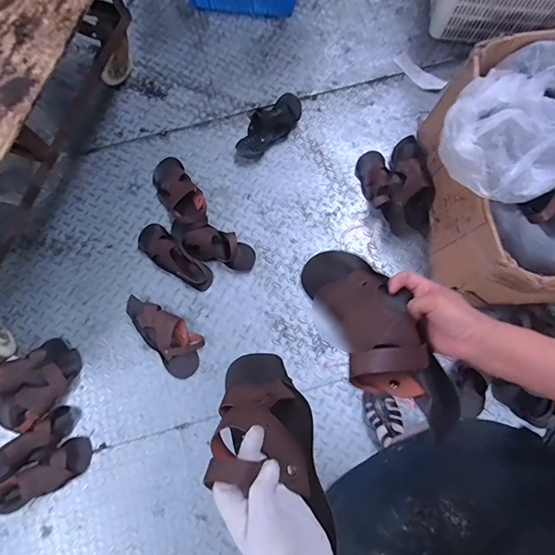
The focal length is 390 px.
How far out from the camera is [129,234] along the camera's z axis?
48.81 inches

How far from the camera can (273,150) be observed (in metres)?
1.30

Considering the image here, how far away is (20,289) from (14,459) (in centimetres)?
48.4

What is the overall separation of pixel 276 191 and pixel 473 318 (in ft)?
3.08

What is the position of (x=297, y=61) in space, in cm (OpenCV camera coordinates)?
(6.8, -74.8, 135.2)

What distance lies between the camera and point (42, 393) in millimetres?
1089

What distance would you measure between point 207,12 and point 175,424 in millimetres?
1417

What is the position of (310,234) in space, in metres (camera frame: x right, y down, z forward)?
(0.104, -0.137, 1.235)

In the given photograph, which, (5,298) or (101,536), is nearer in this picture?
(101,536)

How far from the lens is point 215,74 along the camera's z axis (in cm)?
137.4

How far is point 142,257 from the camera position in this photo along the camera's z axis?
4.016 ft

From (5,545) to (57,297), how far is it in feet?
2.19

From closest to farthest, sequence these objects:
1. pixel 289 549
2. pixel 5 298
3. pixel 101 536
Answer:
pixel 289 549
pixel 101 536
pixel 5 298

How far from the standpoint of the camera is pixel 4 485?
1.03 meters

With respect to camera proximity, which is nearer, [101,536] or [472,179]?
[472,179]

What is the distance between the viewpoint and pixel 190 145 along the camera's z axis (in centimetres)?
131.2

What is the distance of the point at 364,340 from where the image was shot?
0.41 m

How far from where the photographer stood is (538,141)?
2.889 feet

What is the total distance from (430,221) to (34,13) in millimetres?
1183

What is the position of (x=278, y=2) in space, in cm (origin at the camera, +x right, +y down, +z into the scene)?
(0.3, -94.5, 134.7)

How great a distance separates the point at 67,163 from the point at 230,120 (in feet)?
1.80

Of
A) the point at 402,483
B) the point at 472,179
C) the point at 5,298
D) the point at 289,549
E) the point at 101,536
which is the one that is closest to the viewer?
the point at 289,549

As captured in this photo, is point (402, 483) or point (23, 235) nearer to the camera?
point (402, 483)
